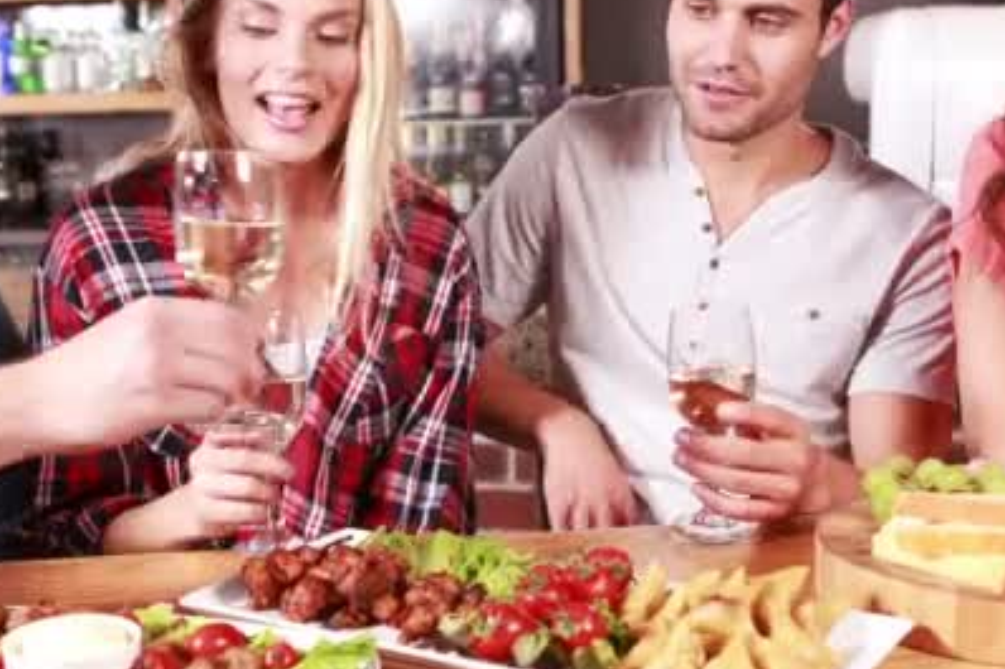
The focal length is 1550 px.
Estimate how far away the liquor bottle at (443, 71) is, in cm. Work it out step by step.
Edge pixels: (444, 28), (442, 116)
Actual span: about 28.7 cm
Span in pixels = sqrt((444 - 442)^2 + (116 - 28)^2) = 88 px
Depth = focal length * actual span / span in pixels = 1550 * 28.7 / 88 = 505.5 cm
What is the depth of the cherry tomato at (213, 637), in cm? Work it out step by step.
Edge pixels: (186, 649), (241, 630)
Actual span: about 4.3 cm
Span in pixels = sqrt((241 - 186)^2 + (649 - 630)^2) = 58 px
Depth = focal length * actual span / span in pixels = 1550 * 4.3 / 58 = 114.9 cm
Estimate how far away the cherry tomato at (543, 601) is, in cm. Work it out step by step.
Edge pixels: (520, 605), (570, 598)
Actual span: about 4.0 cm
Span in pixels = sqrt((570 - 520)^2 + (605 - 598)^2) = 50 px
Depth = focal length * actual span / span in pixels = 1550 * 4.0 / 50 = 124.0 cm
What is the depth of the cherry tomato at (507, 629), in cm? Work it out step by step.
Edge pixels: (518, 605), (490, 660)
Actual span: about 4.8 cm
Span in pixels = sqrt((518 - 490)^2 + (660 - 605)^2) = 62 px
Depth = focal length * actual span / span in pixels = 1550 * 4.8 / 62 = 120.0 cm
